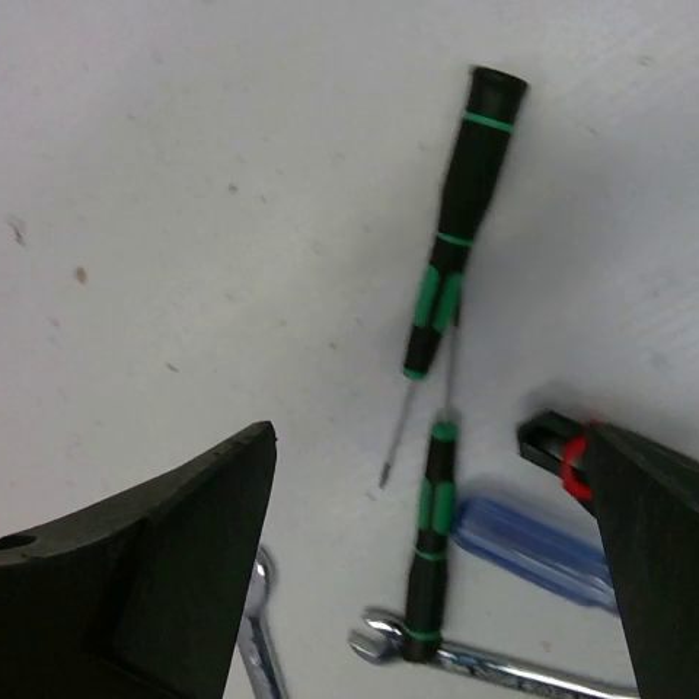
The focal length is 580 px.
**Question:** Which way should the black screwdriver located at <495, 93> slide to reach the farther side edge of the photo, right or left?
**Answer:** left

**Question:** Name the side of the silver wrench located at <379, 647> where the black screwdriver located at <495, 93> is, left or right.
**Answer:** right

